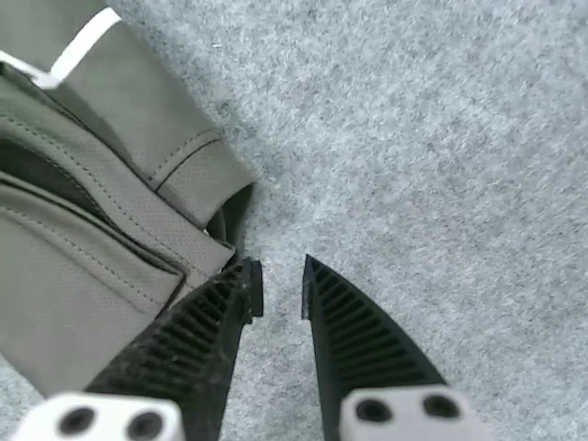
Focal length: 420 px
[request] Which sits in front relative to the camera, pixel [438, 411] or pixel [288, 365]?
[1] pixel [438, 411]
[2] pixel [288, 365]
[reply] 1
[request] Estimate depth: pixel [410, 355].
[1] 5.2 inches
[2] 3.5 inches
[reply] 2
[request] Tell me the distance between pixel [410, 355] and pixel [178, 390].
[1] 0.9 inches
[2] 1.9 inches
[3] 0.4 inches
[reply] 2
[request] Work out how far pixel [438, 411] is from pixel [288, 365].
[1] 1.3 inches
[2] 2.1 inches
[3] 3.3 inches
[4] 5.3 inches
[reply] 4
[request] What is the depth value of pixel [169, 193]?
[1] 13.0 inches
[2] 61.6 inches
[3] 6.0 inches
[4] 28.4 inches
[reply] 3
[request] Is the camera closer to pixel [178, 390] than to pixel [561, 231]?
[1] No
[2] Yes
[reply] 2
